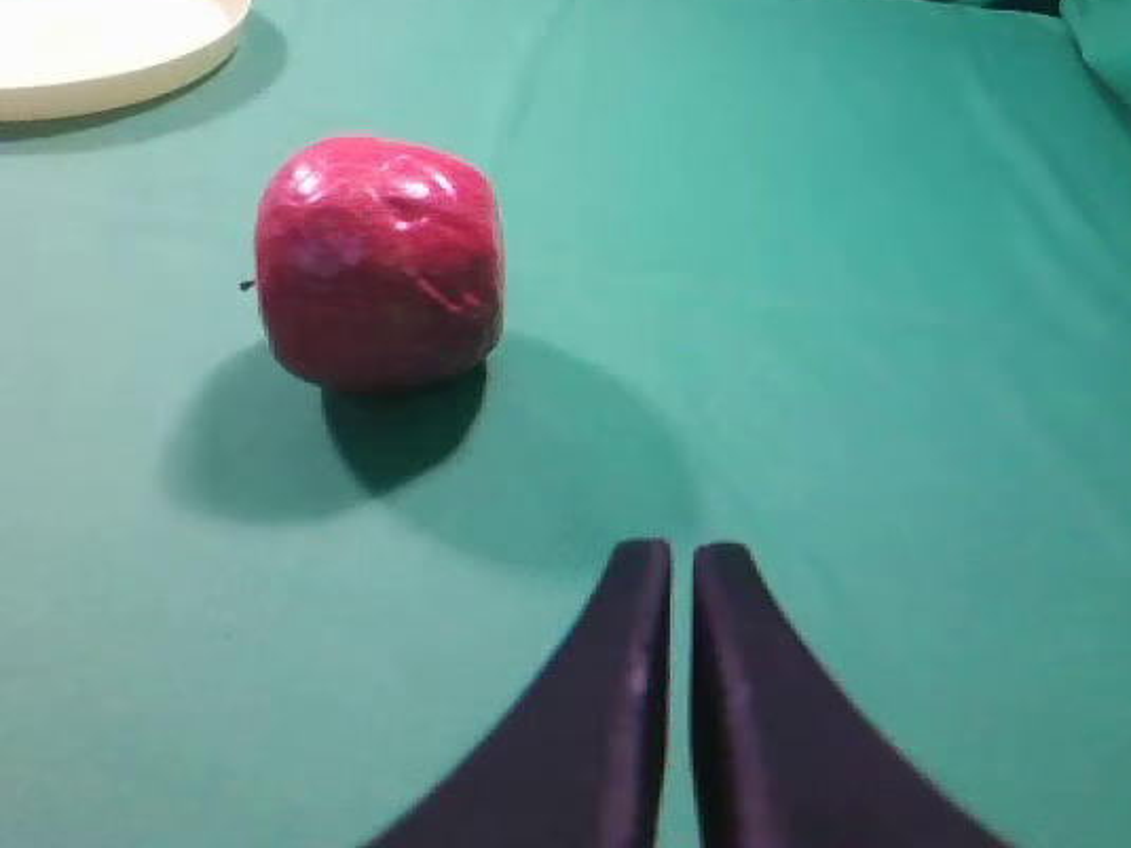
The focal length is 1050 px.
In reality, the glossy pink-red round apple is 6.8 cm wide.
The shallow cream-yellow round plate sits 52.8 cm from the camera.
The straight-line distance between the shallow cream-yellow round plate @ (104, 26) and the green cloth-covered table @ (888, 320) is 40.9 cm.
